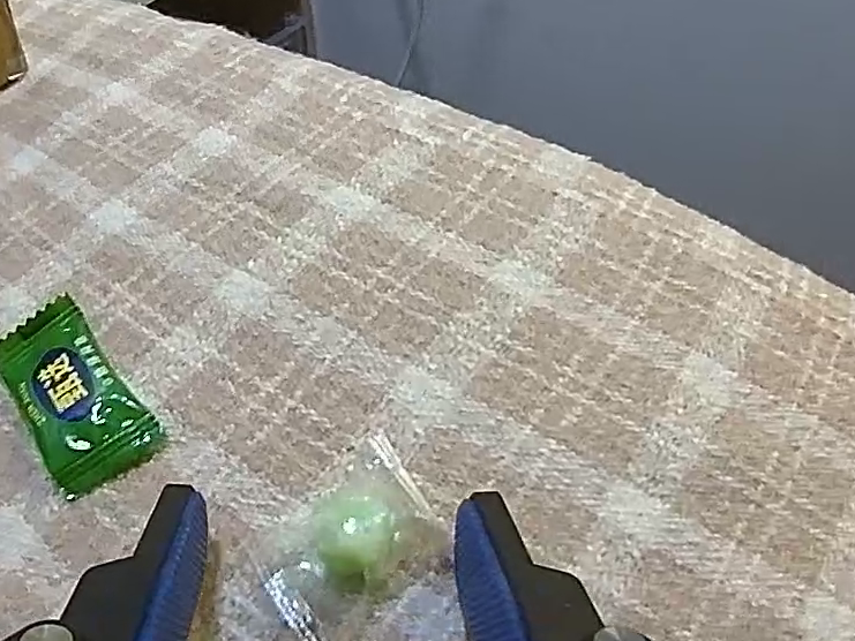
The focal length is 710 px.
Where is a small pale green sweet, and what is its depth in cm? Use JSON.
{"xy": [353, 528], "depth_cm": 12.6}
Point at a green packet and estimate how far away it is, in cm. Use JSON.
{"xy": [90, 429], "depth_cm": 14.1}
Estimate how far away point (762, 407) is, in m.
0.134
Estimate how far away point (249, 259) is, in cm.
17.3
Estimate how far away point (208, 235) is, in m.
0.180
